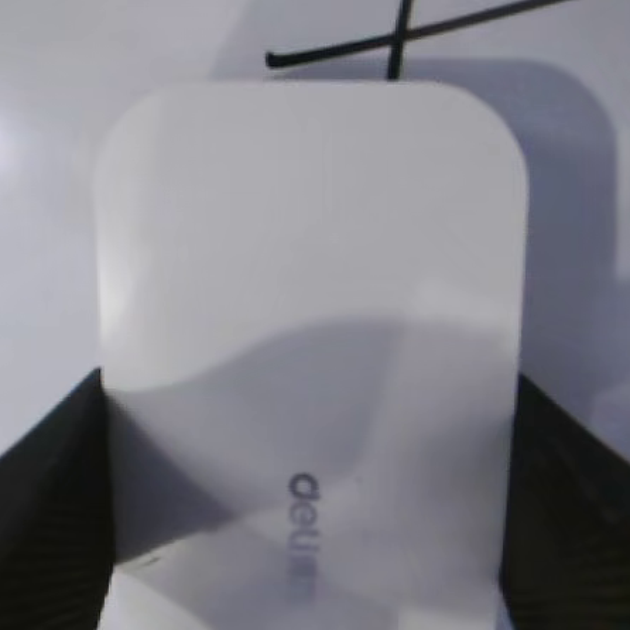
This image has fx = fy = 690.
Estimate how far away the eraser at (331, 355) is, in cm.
10.1
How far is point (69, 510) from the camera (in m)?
0.089
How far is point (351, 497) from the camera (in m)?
0.104
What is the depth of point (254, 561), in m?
0.106
